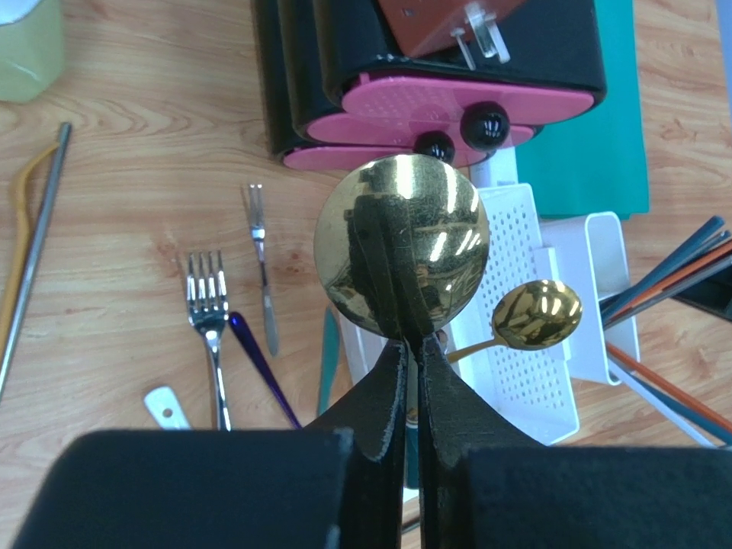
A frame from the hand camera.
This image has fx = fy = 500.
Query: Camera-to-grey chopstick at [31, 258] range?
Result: Roughly 33.1 cm from the viewpoint.
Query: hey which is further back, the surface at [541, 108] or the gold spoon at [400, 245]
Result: I'd go with the surface at [541, 108].
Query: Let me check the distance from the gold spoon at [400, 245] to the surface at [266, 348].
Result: My estimate is 28.2 cm.
